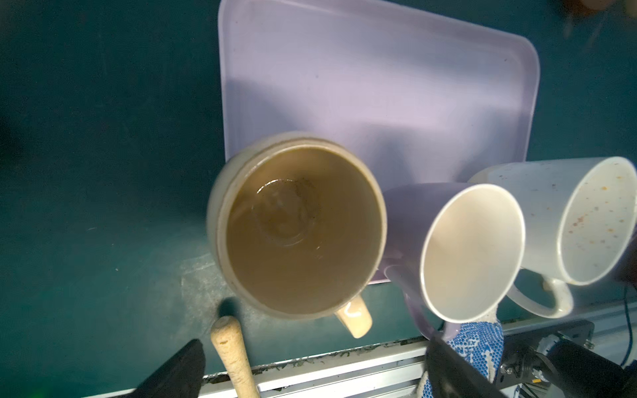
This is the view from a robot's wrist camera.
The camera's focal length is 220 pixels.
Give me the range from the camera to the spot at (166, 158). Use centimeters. 16.4cm.
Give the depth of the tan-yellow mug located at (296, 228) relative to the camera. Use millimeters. 187mm.
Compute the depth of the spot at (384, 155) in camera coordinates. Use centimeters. 20.8cm.
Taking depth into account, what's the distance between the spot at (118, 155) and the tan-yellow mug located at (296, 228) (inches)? 5.3in.
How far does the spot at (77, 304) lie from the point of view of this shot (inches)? 6.5in.
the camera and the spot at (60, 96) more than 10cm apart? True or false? True.
